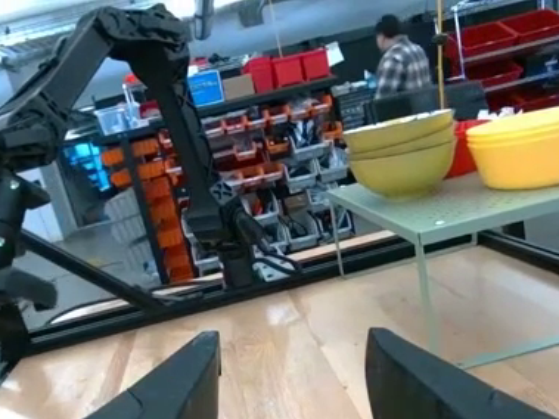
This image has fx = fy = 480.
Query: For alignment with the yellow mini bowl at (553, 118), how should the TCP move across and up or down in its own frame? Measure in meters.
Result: 0.250 m to the right; 0.033 m up
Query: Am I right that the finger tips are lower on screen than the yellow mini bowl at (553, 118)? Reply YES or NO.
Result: YES
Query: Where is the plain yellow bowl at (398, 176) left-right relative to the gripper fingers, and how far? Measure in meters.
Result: 0.149 m to the right
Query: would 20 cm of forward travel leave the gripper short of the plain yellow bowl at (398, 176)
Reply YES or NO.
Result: YES
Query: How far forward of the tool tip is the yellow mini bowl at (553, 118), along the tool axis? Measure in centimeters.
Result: 31.9 cm
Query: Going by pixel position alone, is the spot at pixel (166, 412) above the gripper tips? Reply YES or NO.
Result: NO
